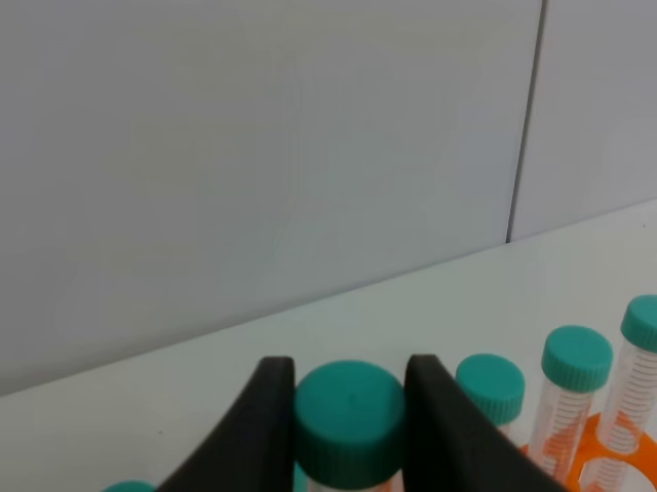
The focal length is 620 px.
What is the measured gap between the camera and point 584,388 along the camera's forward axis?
7.85 inches

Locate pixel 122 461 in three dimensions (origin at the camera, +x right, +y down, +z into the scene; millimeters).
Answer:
(-100, 100, 295)

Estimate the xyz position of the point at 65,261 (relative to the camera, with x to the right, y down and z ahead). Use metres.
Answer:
(-0.142, 0.006, 0.330)

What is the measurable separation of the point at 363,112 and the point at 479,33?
85 millimetres

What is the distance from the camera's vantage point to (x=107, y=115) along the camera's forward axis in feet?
0.99

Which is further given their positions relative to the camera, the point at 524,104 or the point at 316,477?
the point at 524,104

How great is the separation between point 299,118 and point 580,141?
22.8cm

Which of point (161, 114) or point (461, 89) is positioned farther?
point (461, 89)

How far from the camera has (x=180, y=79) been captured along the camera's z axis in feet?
1.01

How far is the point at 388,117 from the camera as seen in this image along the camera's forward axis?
0.38 metres

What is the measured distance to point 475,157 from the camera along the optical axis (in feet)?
1.39

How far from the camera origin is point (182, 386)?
13.43 inches

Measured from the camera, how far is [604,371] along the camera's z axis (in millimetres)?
197

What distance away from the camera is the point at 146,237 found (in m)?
0.34

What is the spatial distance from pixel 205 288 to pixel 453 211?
180 mm

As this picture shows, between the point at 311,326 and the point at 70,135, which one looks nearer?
the point at 70,135

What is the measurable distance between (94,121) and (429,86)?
19.2cm

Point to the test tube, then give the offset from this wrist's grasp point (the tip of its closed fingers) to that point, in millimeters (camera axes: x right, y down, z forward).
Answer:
[349, 420], offset (-1, -2, -20)
